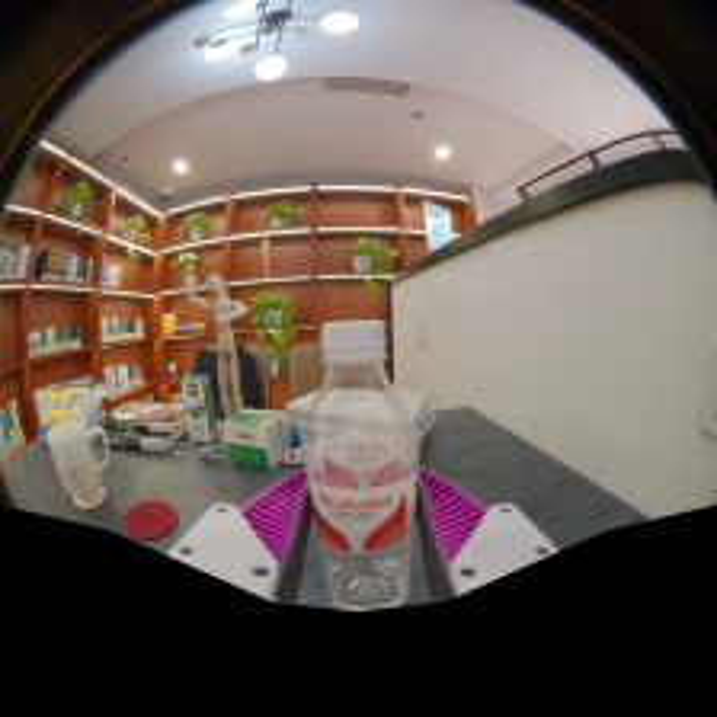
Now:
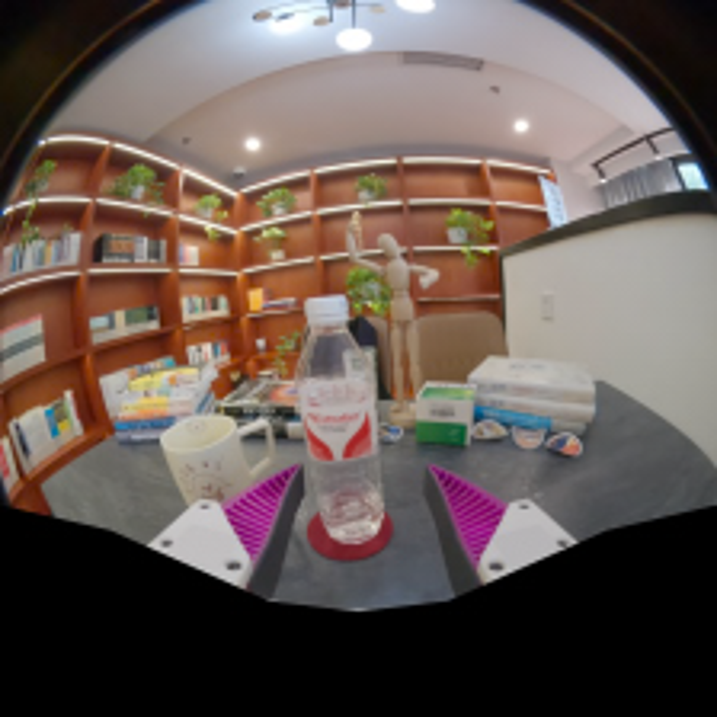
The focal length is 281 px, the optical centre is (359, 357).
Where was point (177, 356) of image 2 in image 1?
[96, 376]
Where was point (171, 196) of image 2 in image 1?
[102, 216]
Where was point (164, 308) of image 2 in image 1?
[87, 328]
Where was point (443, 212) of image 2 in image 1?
[350, 241]
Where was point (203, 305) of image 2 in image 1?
[120, 327]
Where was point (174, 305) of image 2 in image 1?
[94, 325]
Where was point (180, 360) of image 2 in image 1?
[98, 380]
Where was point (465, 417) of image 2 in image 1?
[263, 442]
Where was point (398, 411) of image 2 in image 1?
hidden
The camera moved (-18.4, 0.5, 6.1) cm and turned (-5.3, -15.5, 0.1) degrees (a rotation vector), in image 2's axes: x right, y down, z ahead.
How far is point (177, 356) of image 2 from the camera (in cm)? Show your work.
Match in image 1: (96, 376)
Lens distortion: too large to triangulate
Depth: about 165.3 cm
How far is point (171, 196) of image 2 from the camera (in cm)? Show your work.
Match in image 1: (102, 216)
Lens distortion: too large to triangulate
Depth: about 143.1 cm
